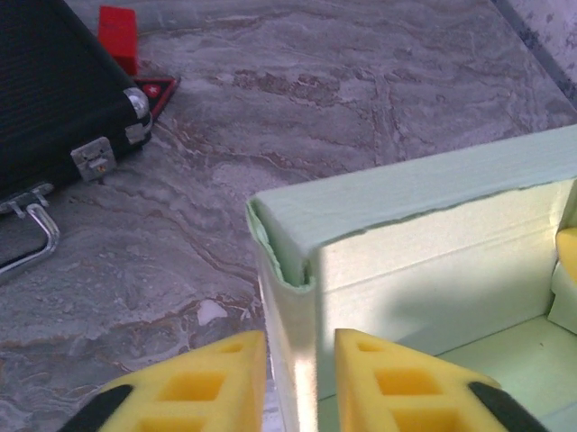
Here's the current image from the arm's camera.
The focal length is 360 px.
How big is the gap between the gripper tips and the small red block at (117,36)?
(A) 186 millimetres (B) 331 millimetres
B
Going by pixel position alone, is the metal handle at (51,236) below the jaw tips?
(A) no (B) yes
A
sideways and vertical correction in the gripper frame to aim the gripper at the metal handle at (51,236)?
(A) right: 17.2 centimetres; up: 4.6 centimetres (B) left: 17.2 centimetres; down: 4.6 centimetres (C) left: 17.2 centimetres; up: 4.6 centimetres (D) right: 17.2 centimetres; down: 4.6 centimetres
B
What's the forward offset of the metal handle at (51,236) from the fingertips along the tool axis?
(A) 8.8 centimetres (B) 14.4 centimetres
B
